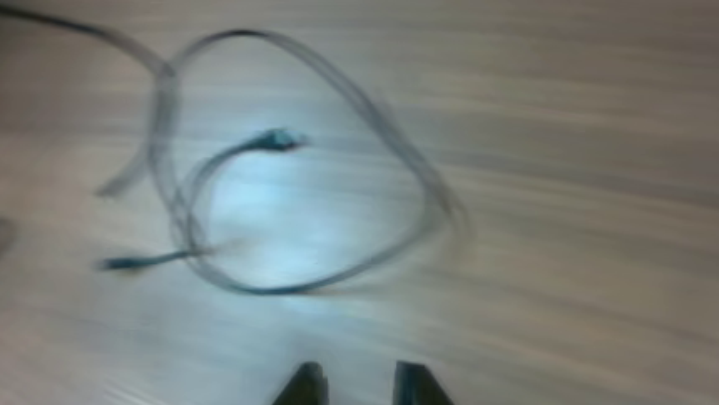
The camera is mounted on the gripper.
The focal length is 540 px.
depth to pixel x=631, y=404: 0.397m
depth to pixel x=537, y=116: 0.478m
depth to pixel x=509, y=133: 0.483m
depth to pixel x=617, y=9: 0.477m
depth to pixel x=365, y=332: 0.482m
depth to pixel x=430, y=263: 0.477m
